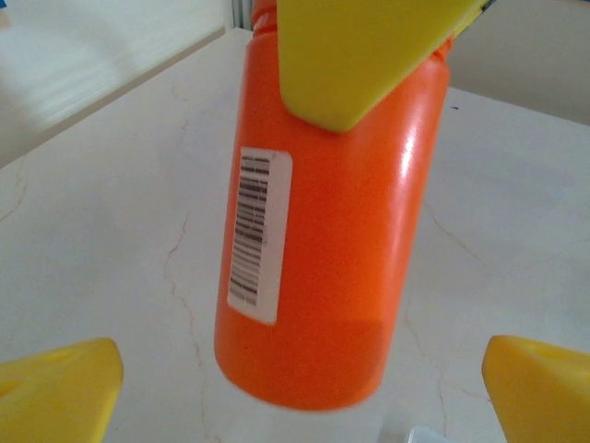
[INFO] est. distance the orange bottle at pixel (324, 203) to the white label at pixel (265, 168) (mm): 16
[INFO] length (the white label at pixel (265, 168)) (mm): 40
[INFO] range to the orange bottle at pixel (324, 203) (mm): 78
